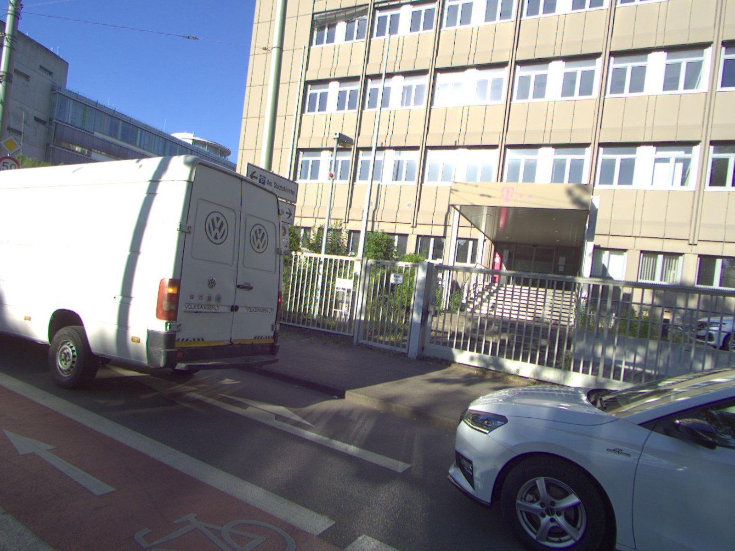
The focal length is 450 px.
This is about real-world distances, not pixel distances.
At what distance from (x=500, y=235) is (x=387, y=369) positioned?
16.9m

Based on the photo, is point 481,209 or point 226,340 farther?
point 481,209

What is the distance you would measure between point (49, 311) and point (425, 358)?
21.9 feet

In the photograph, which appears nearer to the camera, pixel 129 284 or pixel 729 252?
pixel 129 284

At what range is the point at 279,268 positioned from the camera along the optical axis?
5.85 m

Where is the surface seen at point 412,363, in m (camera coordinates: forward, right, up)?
(9.15, 0.90, -1.72)

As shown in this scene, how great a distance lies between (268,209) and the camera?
18.7 feet

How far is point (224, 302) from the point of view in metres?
4.97

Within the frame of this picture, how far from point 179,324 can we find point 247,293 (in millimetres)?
1012

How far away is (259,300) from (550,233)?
59.4 feet

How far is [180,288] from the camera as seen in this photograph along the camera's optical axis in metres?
4.38

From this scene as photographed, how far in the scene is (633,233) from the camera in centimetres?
2337

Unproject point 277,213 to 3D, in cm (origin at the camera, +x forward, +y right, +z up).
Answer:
(584, -117, 77)

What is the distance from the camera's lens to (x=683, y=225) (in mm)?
22583

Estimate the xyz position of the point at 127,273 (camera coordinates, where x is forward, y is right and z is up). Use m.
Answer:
(4.55, -2.46, 0.01)

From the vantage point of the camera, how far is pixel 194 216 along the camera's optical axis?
15.0 feet

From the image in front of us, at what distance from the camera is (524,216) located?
57.7 feet

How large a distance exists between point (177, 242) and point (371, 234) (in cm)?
2170

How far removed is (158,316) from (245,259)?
1257 mm

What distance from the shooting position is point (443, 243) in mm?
32242

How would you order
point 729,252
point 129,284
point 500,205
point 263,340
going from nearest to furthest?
point 129,284
point 263,340
point 500,205
point 729,252

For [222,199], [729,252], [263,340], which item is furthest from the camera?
[729,252]

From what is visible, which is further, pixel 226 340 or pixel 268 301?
pixel 268 301
